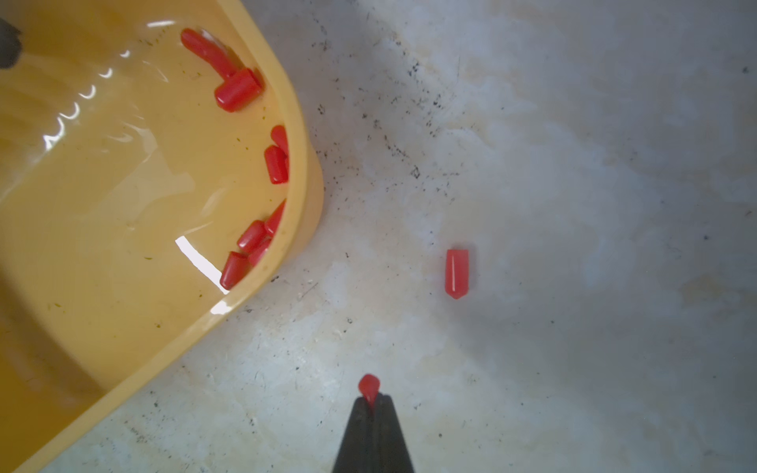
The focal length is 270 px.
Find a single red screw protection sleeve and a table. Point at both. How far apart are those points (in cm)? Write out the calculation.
Single red screw protection sleeve: pixel (456, 274), depth ≈ 14.0 cm
Table: pixel (573, 164), depth ≈ 14.0 cm
Gap in the image plane ≈ 8.2 cm
Depth gap = 14.0 - 14.0 = 0.0 cm
Distance = sqrt(gap in the image plane^2 + depth gap^2) = sqrt(8.2^2 + 0.0^2) = 8.2 cm
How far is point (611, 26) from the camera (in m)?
0.134
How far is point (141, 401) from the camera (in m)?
0.170
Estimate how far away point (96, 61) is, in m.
0.148
